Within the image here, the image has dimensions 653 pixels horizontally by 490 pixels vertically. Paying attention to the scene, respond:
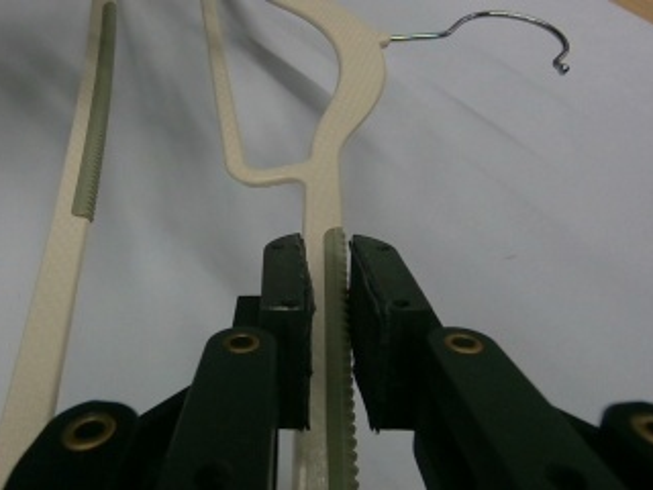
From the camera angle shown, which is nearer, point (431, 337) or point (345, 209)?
point (431, 337)

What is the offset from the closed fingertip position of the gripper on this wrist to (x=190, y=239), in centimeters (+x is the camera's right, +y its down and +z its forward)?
(-5.9, -0.9, 7.7)

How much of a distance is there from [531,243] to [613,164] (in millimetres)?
76

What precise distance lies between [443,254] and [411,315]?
0.136 m

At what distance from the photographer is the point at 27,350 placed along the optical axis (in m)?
0.089

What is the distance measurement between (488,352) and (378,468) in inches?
4.34

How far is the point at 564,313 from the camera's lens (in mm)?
200

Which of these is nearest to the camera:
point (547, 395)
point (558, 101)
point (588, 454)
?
point (588, 454)

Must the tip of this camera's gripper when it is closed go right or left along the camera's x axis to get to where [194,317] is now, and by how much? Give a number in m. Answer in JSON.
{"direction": "left", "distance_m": 0.052}

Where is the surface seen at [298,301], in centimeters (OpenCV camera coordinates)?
(-0.5, 1.0, 7.7)

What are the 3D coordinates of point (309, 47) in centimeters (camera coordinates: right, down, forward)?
(-1.0, -11.4, 25.6)

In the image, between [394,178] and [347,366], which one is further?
[394,178]

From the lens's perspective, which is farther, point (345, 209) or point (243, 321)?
point (345, 209)

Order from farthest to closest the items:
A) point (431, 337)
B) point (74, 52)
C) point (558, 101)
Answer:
point (558, 101) → point (74, 52) → point (431, 337)

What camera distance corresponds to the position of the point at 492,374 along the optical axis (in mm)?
64

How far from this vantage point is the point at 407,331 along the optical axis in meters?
0.075

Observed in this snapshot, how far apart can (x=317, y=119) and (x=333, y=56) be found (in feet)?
0.164

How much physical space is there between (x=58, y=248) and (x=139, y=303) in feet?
0.244

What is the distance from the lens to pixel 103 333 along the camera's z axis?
0.546 feet

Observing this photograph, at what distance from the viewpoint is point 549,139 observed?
0.811ft

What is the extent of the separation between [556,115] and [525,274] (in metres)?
0.106

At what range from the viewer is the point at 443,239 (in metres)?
0.208

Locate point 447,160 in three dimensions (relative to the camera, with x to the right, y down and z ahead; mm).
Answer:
(61, -43, 231)

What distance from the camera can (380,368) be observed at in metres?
0.076

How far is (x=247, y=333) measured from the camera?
2.79 inches

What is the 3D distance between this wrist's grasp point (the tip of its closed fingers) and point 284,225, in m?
0.091

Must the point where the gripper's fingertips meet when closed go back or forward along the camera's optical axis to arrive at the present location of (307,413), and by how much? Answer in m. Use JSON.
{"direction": "back", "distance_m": 0.034}
